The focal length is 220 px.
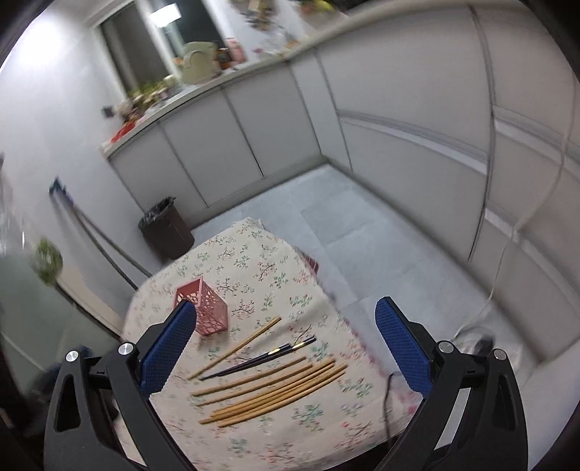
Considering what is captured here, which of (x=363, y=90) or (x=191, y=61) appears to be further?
(x=191, y=61)

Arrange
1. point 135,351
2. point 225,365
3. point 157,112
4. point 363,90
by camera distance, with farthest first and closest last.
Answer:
point 157,112, point 363,90, point 225,365, point 135,351

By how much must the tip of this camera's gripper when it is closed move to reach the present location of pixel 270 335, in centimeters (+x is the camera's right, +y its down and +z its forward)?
(-3.0, 14.1, 25.4)

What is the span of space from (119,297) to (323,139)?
4.363 ft

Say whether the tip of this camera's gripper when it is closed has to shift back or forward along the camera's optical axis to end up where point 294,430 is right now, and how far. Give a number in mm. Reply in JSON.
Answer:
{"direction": "forward", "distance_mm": 113}

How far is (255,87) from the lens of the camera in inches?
40.31

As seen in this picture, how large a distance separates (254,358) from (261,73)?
1299mm

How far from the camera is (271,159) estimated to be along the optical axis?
4.291ft

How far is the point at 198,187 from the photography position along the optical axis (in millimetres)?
1273

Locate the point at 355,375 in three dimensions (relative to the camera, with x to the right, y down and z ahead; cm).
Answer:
(10.6, 20.7, 28.1)

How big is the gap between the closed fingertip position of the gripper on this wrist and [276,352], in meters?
0.280

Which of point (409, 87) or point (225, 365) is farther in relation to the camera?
point (409, 87)

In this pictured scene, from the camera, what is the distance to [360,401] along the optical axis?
24.7 cm

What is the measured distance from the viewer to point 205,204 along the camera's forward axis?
135.0 cm

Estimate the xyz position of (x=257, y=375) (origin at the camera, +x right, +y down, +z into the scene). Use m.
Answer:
(-0.049, 0.236, 0.332)

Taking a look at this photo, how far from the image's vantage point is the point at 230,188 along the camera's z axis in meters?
1.341

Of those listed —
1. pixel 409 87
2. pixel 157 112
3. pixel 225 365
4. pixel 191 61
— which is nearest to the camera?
pixel 225 365

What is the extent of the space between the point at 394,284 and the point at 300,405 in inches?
19.94

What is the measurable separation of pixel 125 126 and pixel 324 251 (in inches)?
60.25

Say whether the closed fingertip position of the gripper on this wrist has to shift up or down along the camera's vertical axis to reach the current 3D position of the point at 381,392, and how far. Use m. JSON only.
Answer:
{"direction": "down", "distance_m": 0.186}

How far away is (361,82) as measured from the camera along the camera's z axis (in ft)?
1.876

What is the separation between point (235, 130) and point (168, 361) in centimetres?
128.2

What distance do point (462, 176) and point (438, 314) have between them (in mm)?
385

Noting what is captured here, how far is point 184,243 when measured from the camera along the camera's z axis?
1.216m

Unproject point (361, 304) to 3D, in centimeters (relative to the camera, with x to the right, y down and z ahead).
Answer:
(23.3, 20.2, 64.7)

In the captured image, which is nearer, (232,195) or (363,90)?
(363,90)

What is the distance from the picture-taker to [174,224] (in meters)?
1.132
